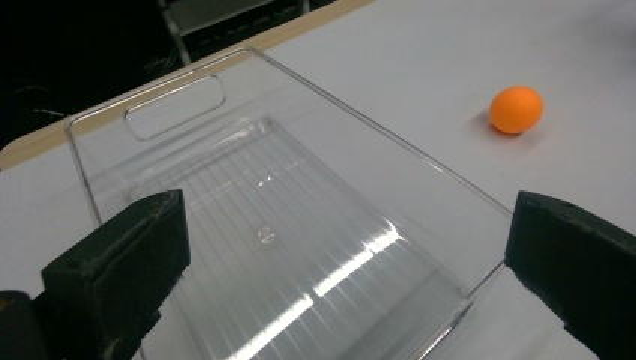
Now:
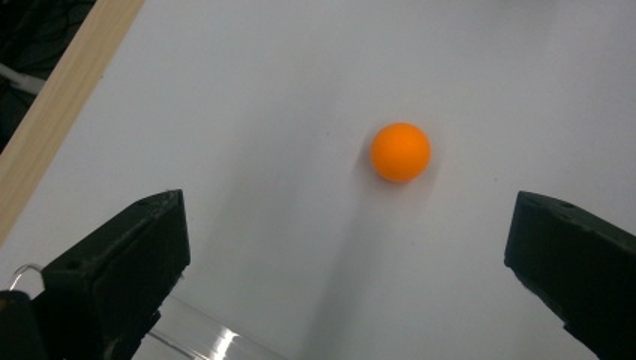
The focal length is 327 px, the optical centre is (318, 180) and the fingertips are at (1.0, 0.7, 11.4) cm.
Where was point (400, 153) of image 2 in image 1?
[513, 107]
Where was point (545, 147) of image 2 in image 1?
out of view
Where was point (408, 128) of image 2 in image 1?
[526, 90]
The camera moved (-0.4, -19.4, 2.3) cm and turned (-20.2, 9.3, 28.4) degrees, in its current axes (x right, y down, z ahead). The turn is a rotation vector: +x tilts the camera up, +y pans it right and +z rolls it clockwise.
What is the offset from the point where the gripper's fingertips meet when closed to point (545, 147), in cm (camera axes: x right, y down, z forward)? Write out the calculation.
Same point in image 1: out of view, so can't triangulate
Depth ≈ 22.8 cm
Right of the camera ≈ 16.0 cm
Down from the camera ≈ -2.3 cm
Offset = (right, down, depth) - fingertips = (16.0, -2.3, 22.8) - (1.0, 0.7, 11.4) = (15.0, -3.0, 11.4) cm
Between the fingers? no
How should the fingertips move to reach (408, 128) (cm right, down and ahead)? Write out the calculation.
Same point in image 1: (526, 90)
Lens distortion: small
With the camera's turn undone = (526, 90) rotated by (20.2, -9.3, -28.4) degrees = (392, -132)
Shift in y = -132 - 128 = -260 px
Pixels from centre = -132 - 180 = -312 px
Depth = (focal length × move down - pixels from centre × move ahead) / shift = (327 × (-19.4) - (-312) × 2.3) / (-260) = (-6343.8 - (-717.6)) / (-260) = -5626.2 / (-260) = 21.6 cm
Right of the camera = (x - centre x) × depth / focal length = (408 - 318) × 21.6 / 327 = 5.9 cm
Down from the camera = (y - centre y) × depth / focal length = (128 - 180) × 21.6 / 327 = -3.4 cm
Offset = (right, down, depth) - fingertips = (5.9, -3.4, 21.6) - (1.0, 0.7, 11.4) = (4.9, -4.1, 10.2) cm
Between the fingers? no
